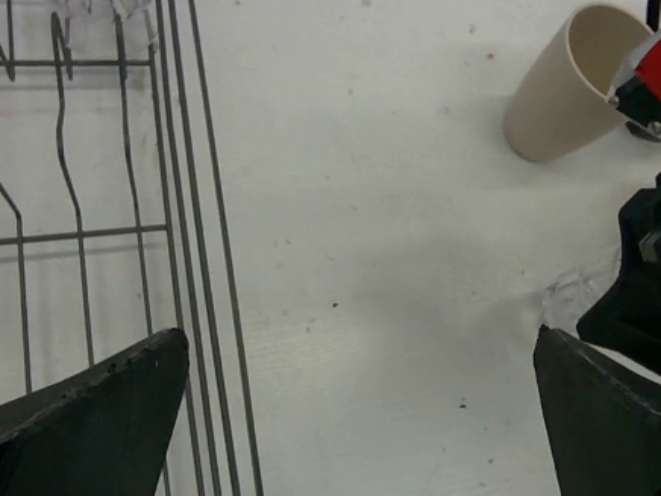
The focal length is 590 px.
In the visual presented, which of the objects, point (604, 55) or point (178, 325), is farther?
point (604, 55)

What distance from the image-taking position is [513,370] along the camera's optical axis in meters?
0.386

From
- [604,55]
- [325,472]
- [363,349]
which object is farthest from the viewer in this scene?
[604,55]

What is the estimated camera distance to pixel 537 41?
1.590 ft

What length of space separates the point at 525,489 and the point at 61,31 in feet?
1.358

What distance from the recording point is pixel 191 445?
13.01 inches

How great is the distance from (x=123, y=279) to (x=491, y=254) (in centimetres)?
24.0

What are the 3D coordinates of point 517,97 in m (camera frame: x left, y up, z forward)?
(-0.136, 0.109, 0.420)

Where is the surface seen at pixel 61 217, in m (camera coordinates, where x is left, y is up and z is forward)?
(0.155, 0.017, 0.358)

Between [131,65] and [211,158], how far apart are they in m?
0.080

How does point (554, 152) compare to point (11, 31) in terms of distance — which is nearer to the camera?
point (11, 31)

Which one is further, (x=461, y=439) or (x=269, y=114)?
(x=269, y=114)

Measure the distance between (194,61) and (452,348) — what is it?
0.838 ft

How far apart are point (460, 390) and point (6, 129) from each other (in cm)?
31.8

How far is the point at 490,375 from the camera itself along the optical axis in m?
0.382

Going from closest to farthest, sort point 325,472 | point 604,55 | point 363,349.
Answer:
point 325,472 → point 363,349 → point 604,55

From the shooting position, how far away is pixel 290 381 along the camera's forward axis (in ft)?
1.159

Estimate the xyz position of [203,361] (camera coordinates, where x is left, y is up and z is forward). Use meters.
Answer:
(0.072, -0.066, 0.346)

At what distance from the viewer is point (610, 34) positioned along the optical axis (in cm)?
38.4

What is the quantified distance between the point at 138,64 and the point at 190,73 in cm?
3.2

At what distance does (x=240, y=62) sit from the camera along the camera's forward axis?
0.415 metres

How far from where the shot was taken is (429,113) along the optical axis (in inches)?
17.20

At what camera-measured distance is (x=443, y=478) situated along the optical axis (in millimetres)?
354
